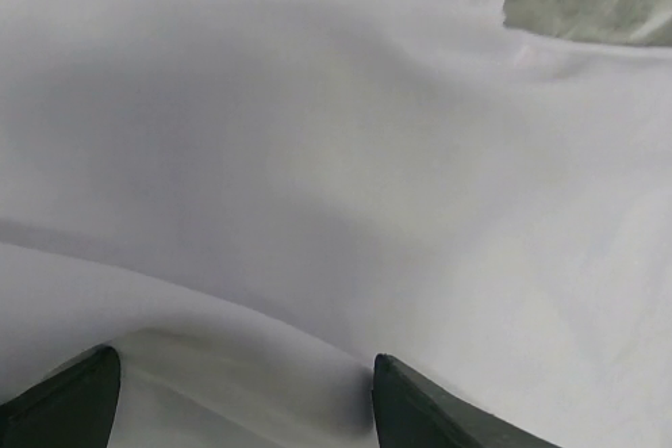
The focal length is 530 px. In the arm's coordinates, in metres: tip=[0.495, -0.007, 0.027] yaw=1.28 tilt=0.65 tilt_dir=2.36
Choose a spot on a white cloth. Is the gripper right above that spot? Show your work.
White cloth: at (262, 190)
Where the gripper would land: (242, 364)
Error right in the image ≈ 0.009 m
Error up in the image ≈ 0.047 m
Image right, in the arm's axes = (cos(yaw), sin(yaw)) = (cos(1.28), sin(1.28)) = (0.287, 0.958)
Image up, in the arm's axes = (-sin(yaw), cos(yaw)) = (-0.958, 0.287)
Move = error right · image right + error up · image up = 0.009 · (0.287, 0.958) + 0.047 · (-0.958, 0.287) = (-0.042, 0.022) m
Target = tip + move = (0.495, -0.007) + (-0.042, 0.022) = (0.453, 0.015) m
Length of the move = √((-0.042)² + 0.022²) = 0.047 m
Lined up (within 0.02 m)? 0.047 ≥ 0.02, so no
